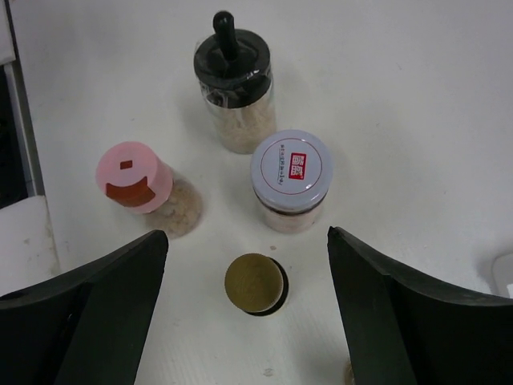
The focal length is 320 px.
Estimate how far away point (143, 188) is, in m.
0.222
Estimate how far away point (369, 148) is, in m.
0.330
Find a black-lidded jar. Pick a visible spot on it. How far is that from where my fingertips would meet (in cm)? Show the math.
Where the fingertips would meet: at (246, 235), depth ~ 14.9 cm
Black-lidded jar: at (232, 60), depth ~ 24.2 cm
Forward = object depth - fingertip depth = 24.2 - 14.9 = 9.3 cm
Right of the fingertips ~ -1.4 cm
Down from the fingertips ~ -12.2 cm
Total distance = sqrt(forward**2 + right**2 + down**2) = sqrt(9.3**2 + (-1.4)**2 + (-12.2)**2) = 15.4 cm
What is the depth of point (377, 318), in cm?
8.8
